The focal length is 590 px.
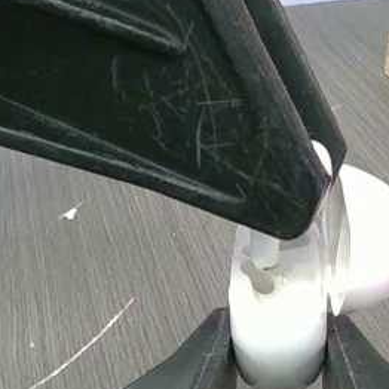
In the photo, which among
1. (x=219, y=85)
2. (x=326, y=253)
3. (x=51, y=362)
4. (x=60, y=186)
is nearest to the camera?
(x=219, y=85)

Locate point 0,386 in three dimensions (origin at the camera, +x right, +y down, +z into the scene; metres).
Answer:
(-0.097, 0.098, 0.305)

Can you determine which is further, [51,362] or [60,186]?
[60,186]

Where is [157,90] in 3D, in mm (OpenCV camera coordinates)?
(-5, -17, 98)

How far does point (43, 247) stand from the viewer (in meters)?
0.390

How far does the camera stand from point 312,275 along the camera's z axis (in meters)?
0.115

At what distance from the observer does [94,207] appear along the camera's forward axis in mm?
420

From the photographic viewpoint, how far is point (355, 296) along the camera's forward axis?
109 millimetres

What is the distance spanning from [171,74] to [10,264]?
1.015ft

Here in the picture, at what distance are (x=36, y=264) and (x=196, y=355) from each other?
28.6 centimetres

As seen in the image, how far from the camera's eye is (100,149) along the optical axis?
0.338 ft

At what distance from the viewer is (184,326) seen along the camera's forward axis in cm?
32.7

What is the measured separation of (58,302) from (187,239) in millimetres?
88

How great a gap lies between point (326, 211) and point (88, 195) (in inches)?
12.61

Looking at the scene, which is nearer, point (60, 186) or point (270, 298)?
point (270, 298)

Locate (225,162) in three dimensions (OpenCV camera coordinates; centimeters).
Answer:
(0.5, -0.5, 9.9)

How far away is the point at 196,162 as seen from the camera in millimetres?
100

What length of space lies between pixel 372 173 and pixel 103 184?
0.652 feet

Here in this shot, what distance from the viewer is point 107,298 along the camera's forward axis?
34.8 cm

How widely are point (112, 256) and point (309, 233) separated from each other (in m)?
0.268

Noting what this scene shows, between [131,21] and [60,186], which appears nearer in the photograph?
[131,21]

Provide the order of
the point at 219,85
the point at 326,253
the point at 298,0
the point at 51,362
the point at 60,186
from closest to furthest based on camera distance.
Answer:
the point at 219,85
the point at 326,253
the point at 51,362
the point at 60,186
the point at 298,0

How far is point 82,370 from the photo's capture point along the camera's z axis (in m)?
0.309
